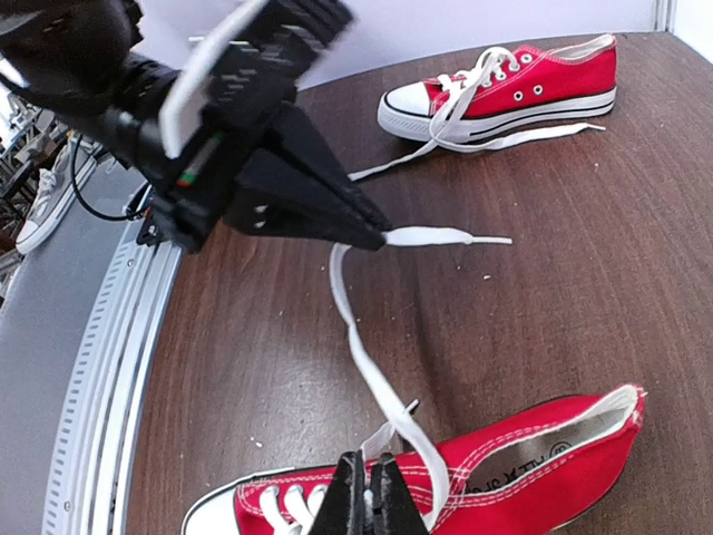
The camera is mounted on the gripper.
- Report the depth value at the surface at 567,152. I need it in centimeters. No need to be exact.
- The depth is 29 centimeters.
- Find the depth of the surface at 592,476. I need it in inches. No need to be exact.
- Depth: 5 inches.
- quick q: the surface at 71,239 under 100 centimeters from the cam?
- Yes
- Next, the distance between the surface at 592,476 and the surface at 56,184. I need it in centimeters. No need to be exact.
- 87 centimeters or so.
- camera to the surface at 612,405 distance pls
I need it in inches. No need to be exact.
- About 5 inches.
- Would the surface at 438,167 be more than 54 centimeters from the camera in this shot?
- No
